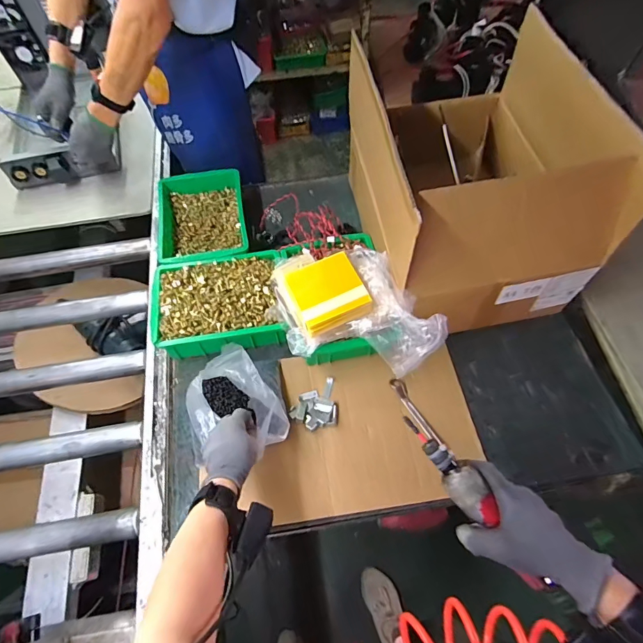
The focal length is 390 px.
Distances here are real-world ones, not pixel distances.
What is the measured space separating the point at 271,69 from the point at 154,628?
7.486 ft

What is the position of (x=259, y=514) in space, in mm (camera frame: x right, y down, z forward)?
(-77, 241, 476)

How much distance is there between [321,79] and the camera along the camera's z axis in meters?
2.283

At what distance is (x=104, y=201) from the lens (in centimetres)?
98.5

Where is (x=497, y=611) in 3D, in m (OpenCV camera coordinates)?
(0.197, 0.328, 0.431)

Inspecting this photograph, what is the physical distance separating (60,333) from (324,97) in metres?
1.774

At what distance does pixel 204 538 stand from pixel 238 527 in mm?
57

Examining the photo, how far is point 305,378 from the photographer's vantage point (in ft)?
2.352

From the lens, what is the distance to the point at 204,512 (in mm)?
431

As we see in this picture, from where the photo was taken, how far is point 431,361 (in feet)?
2.386

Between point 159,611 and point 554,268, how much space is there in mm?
670

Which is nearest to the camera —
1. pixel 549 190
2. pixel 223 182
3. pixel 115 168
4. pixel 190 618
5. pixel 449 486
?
pixel 190 618

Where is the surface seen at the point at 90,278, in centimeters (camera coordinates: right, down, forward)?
(-69.4, -12.7, 117.6)

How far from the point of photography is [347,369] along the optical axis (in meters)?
0.723

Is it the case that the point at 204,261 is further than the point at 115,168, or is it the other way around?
the point at 115,168

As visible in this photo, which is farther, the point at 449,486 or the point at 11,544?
the point at 11,544

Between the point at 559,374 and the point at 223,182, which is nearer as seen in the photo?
the point at 559,374

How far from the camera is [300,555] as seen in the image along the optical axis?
4.147 ft

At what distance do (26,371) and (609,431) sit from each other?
1075mm

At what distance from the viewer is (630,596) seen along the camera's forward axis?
34.7cm

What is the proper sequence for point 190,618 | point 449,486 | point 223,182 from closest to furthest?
point 190,618 < point 449,486 < point 223,182

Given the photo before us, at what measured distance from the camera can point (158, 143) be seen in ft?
3.543

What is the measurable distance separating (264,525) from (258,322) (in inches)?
13.50
